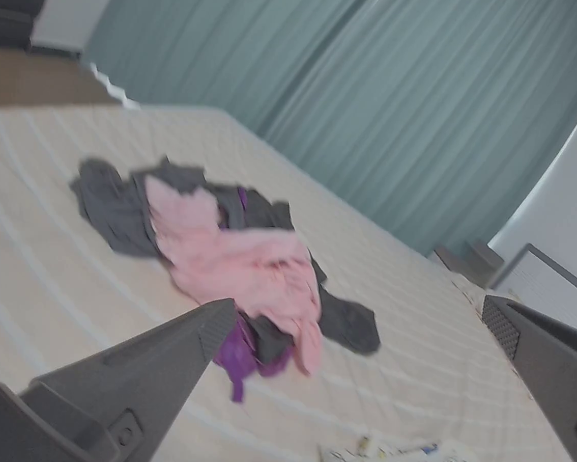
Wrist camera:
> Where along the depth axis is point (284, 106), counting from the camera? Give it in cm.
145.0 cm
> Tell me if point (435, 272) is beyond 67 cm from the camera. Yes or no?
Yes
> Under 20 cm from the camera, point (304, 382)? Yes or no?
No
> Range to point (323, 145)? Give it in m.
1.515 m
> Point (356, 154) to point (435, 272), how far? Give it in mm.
819 mm
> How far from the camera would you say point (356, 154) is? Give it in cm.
150.4 cm
